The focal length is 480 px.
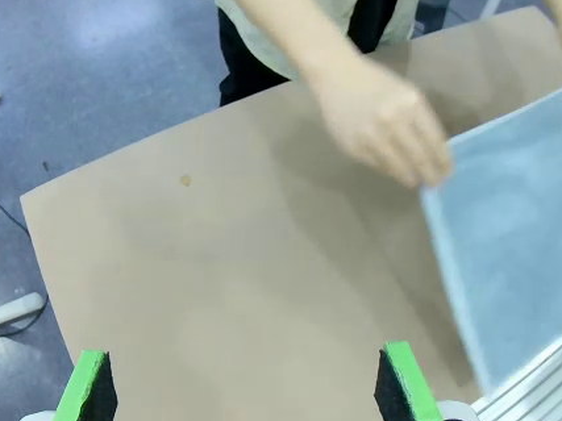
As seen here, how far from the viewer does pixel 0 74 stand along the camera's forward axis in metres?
1.917

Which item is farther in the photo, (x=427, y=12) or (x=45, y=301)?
(x=427, y=12)

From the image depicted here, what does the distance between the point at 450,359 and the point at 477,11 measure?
86.66 inches

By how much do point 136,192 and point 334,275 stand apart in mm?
326

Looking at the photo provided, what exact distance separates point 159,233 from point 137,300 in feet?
0.348

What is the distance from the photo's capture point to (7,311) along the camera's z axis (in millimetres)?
1450

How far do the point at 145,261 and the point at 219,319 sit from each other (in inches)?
5.42

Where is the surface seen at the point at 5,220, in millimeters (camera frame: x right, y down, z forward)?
(-1054, 31, 1626)

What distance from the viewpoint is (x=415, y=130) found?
0.432m

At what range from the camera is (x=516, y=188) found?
1.722 ft

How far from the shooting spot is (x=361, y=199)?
732 millimetres

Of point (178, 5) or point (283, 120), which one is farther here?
point (178, 5)

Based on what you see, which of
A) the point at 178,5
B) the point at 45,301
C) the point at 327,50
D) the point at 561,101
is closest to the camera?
the point at 327,50

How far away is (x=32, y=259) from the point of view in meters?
1.572

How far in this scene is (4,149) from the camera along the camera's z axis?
175.2 cm

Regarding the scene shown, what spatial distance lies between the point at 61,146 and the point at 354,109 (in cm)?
164.3

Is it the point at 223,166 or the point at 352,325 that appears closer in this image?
the point at 352,325

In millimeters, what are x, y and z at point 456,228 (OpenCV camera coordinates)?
(192, 18, 500)

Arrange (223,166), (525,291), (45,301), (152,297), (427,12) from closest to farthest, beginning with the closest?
(525,291)
(152,297)
(223,166)
(45,301)
(427,12)

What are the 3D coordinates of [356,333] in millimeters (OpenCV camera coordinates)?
(106, 170, 645)

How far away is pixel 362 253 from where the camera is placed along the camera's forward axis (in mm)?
696

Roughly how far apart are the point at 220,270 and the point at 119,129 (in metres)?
1.332

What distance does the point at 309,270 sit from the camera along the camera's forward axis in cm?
67.9
